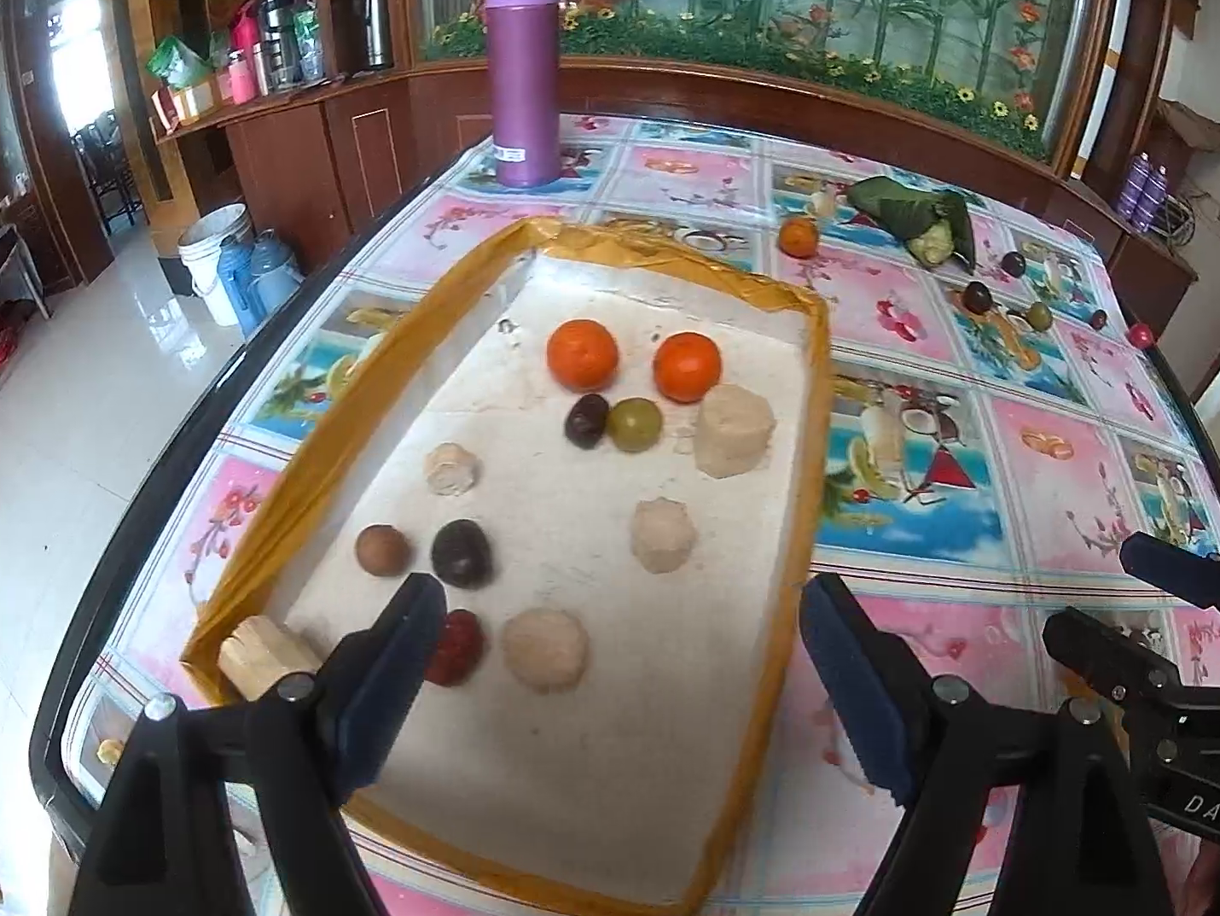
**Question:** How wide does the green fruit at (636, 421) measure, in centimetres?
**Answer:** I'd say 2.4 centimetres.

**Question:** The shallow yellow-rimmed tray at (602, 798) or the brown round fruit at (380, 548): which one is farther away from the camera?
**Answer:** Farther: the brown round fruit

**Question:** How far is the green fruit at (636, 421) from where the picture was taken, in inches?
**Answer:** I'd estimate 9.1 inches.

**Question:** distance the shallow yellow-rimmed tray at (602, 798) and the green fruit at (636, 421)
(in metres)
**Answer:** My estimate is 0.154 metres.

